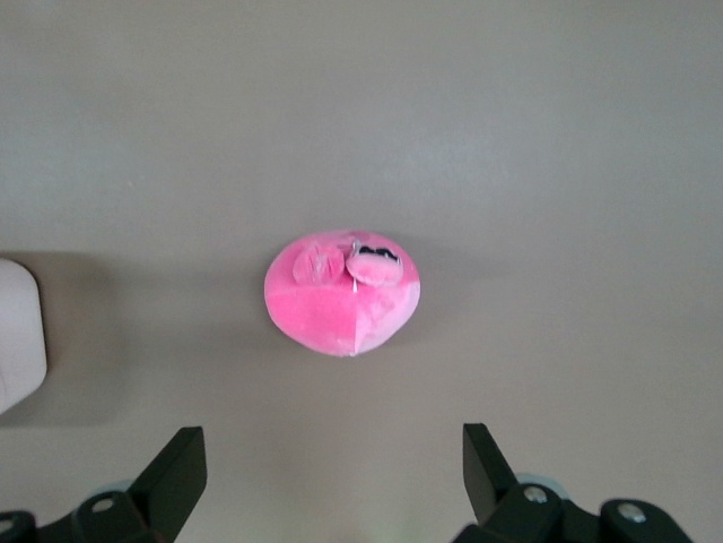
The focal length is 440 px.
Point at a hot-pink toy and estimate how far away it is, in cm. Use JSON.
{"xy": [342, 287], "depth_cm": 51.0}
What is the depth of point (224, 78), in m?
0.562
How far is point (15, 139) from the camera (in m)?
0.572
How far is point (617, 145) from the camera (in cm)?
57.7
